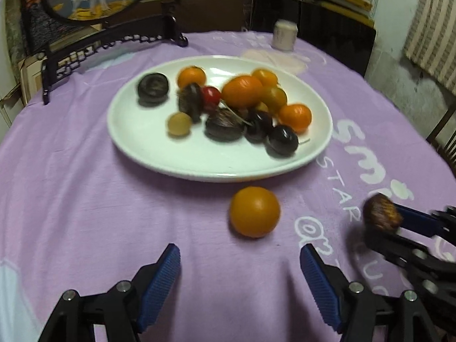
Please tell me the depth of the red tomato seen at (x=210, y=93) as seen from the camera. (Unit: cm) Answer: 21.2
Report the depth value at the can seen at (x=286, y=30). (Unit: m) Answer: 0.406
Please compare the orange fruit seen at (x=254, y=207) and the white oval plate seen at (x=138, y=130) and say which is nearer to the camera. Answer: orange fruit
